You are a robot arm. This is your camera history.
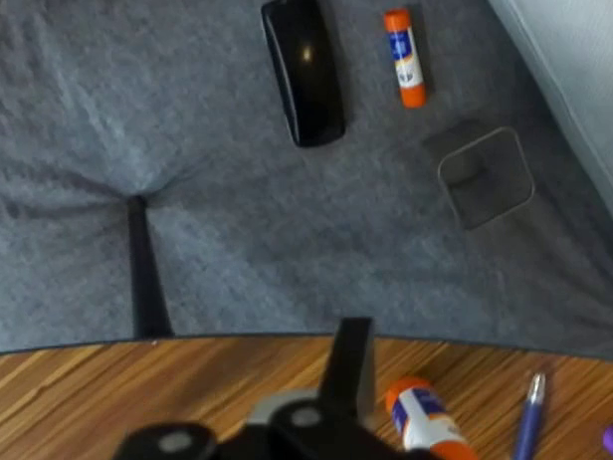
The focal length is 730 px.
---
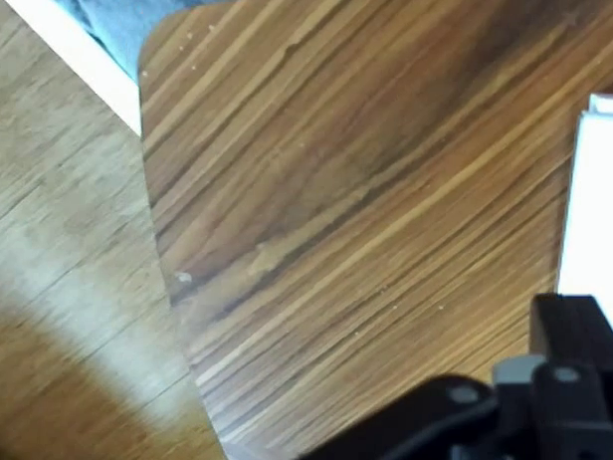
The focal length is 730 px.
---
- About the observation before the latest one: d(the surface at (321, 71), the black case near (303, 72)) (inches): 0.8
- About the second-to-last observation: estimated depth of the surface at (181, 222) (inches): 33.5
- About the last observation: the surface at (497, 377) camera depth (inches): 5.2
